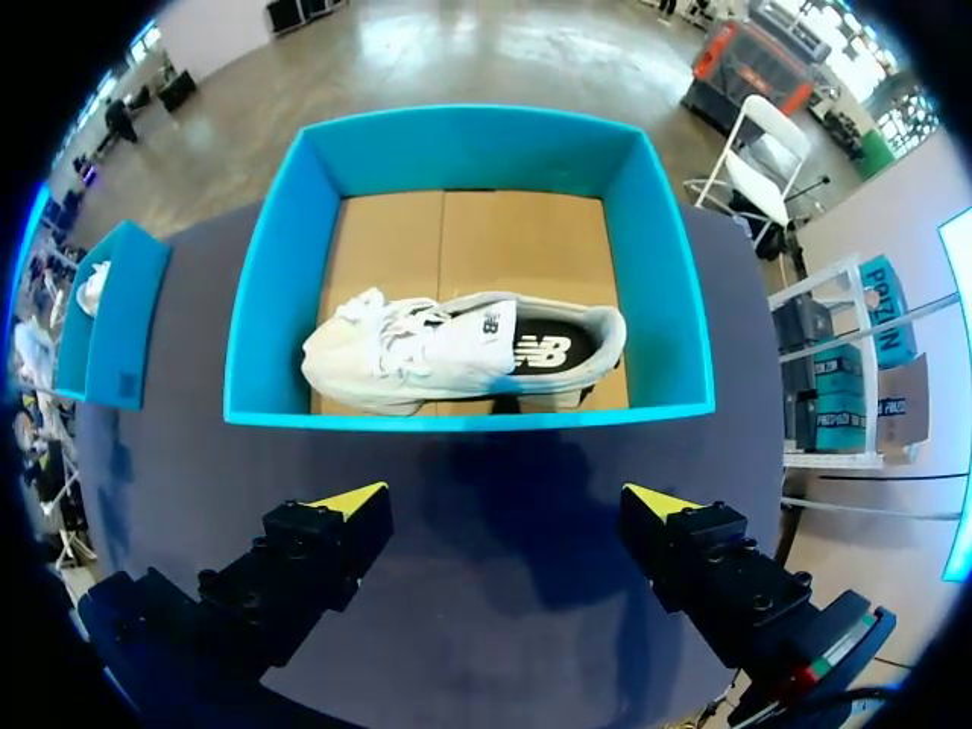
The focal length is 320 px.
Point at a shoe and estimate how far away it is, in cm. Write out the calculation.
Position in the image: (386, 357)
Opposite edges: (462, 399), (464, 298)
Apparent size = sqrt((464 - 462)**2 + (399 - 298)**2) = 101 px
True size ~ 7.6 cm
Depth = focal length * true size / apparent size = 320 * 7.6 / 101 = 24.1 cm
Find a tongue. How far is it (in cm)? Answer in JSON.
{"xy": [474, 337], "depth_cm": 21.7}
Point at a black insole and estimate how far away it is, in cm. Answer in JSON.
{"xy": [549, 348], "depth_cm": 28.9}
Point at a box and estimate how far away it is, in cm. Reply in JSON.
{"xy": [436, 148], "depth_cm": 28.1}
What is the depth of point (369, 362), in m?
0.24
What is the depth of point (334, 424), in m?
0.18
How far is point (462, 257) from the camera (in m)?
0.35
